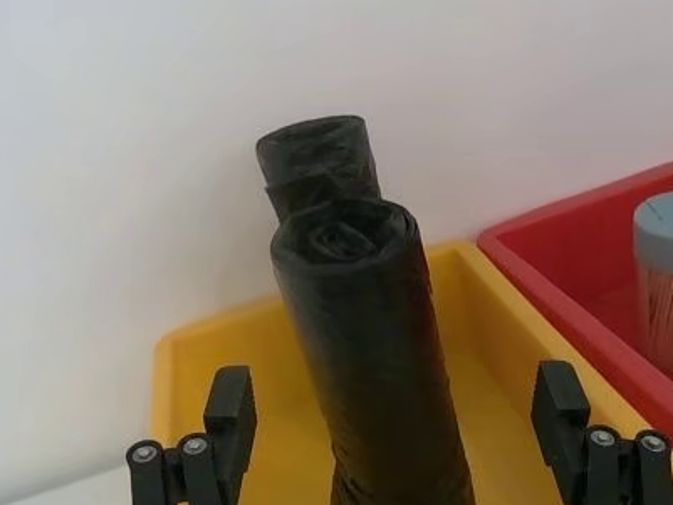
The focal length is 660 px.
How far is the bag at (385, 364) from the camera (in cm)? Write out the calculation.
Real size ~ 3.9 cm
Opposite edges: (314, 379), (442, 353)
Apparent size = sqrt((442 - 314)**2 + (379 - 353)**2) = 131 px
Distance = focal length * real size / apparent size = 660 * 3.9 / 131 = 19.6 cm
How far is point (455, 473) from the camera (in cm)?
22.1
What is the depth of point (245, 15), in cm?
29.5
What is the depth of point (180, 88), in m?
0.298
